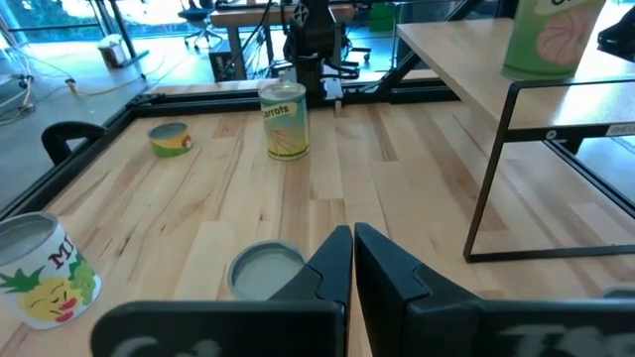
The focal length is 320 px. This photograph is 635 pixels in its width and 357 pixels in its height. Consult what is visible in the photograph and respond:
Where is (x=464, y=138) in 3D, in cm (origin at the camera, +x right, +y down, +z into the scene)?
(23.3, -7.0, 51.8)

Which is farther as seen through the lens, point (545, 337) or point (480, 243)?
point (480, 243)

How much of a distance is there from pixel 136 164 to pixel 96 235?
0.158 meters

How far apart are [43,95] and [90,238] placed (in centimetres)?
398.2

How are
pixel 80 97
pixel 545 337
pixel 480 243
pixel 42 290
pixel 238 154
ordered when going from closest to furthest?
pixel 545 337, pixel 42 290, pixel 480 243, pixel 238 154, pixel 80 97

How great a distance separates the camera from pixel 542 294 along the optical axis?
0.942 ft

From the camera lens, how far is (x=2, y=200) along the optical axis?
1.874 m

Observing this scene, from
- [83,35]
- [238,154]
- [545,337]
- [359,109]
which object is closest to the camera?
[545,337]

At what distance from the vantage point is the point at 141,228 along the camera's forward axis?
15.14 inches

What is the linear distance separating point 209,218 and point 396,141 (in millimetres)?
310

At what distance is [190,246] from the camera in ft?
1.169

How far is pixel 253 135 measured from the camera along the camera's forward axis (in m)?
0.563

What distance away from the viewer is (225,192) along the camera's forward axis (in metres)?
0.433

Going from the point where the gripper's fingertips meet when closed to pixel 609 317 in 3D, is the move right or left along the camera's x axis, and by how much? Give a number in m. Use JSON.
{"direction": "right", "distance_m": 0.022}

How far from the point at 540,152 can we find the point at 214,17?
1.723m

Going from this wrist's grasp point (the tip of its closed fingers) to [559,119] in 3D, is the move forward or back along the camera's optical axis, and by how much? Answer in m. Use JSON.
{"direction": "forward", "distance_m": 0.127}

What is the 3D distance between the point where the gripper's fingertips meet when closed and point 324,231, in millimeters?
259

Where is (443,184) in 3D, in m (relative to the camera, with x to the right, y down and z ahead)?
(0.161, 0.004, 0.423)

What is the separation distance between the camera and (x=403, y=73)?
2.036 ft

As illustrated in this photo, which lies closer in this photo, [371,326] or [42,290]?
[371,326]

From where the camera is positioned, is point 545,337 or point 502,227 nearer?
point 545,337

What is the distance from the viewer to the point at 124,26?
368.1cm

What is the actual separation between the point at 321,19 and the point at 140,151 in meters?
0.380

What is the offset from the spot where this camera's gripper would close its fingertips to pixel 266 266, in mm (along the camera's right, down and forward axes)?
(-55, 51, 157)

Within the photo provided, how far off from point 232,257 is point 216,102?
41.1 cm

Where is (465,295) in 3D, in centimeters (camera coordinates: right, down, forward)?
(2.7, 2.1, 6.0)

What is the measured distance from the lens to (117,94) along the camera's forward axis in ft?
10.408
